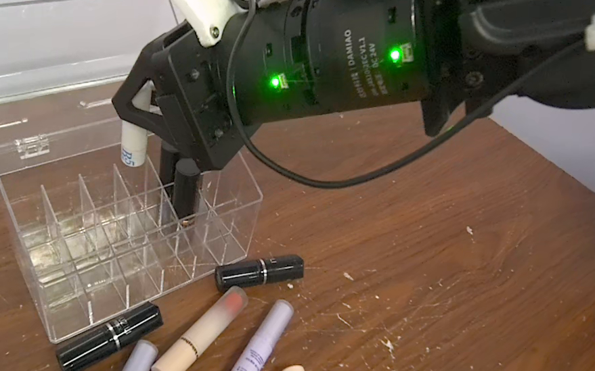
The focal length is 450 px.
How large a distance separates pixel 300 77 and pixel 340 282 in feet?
0.783

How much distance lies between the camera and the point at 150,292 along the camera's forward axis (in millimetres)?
353

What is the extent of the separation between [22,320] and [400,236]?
355mm

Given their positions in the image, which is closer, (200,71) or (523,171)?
(200,71)

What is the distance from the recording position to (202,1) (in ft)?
0.768

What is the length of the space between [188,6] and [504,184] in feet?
1.590

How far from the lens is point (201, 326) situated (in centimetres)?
32.9

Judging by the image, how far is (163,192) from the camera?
1.299 feet

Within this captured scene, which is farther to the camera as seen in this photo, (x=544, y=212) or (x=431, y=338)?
(x=544, y=212)

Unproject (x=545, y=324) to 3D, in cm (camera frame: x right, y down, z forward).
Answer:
(22.2, 12.1, 45.5)

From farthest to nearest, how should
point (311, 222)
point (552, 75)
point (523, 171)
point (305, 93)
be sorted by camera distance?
point (523, 171) → point (311, 222) → point (305, 93) → point (552, 75)

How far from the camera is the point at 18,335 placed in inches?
11.78

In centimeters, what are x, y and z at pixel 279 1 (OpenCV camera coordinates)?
(-1.1, -8.5, 23.2)

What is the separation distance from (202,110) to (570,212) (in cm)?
51.6

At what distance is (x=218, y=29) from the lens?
0.778 feet

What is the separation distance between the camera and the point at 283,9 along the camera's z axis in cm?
22.5

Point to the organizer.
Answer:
[68,274]

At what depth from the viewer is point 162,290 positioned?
0.355 metres
